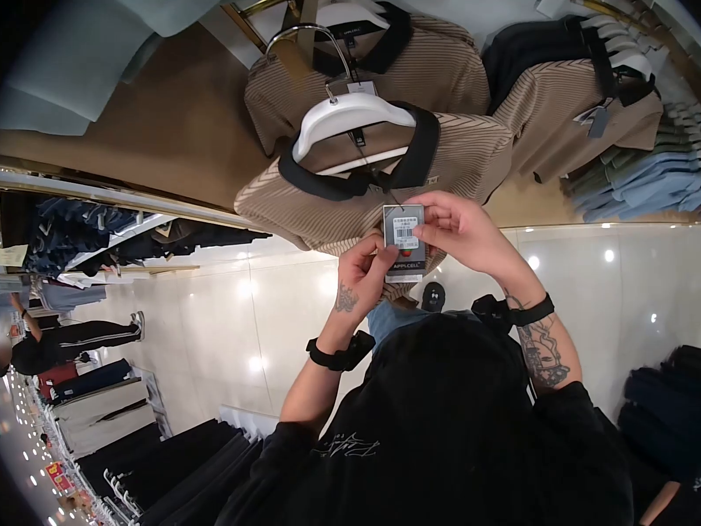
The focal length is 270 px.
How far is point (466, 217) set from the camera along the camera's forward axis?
0.905ft

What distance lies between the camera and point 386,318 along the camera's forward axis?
0.694 m

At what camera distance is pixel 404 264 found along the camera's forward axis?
33.8 cm

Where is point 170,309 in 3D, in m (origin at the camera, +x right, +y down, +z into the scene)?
(-1.525, 0.372, 1.868)

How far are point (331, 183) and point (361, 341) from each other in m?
0.241

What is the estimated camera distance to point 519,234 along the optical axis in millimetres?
1292

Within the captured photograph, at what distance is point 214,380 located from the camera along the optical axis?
1.803 metres

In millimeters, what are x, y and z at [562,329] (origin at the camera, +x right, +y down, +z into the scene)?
(277, 86, 264)

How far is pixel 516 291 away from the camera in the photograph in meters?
0.271

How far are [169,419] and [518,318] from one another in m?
3.083

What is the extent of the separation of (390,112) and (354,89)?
26.1 centimetres

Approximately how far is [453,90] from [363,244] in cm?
39.6

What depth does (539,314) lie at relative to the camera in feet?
0.868

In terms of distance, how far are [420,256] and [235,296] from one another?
1669 millimetres

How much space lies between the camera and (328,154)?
0.342 meters

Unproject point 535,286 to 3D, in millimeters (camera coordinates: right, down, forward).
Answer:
(214, 26, 259)

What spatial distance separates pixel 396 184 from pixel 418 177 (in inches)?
1.23

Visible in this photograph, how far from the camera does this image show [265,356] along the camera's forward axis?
5.460 feet
